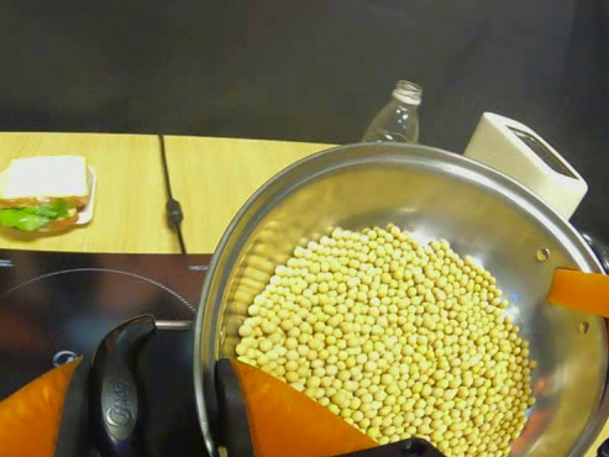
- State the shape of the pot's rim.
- Round
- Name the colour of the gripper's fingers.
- Orange
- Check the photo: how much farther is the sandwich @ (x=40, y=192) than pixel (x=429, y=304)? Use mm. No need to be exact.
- Approximately 110mm
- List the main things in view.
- Metal pot of soybeans, sandwich, clear bottle, white device, black cooktop, cable, wooden table, gripper fingers
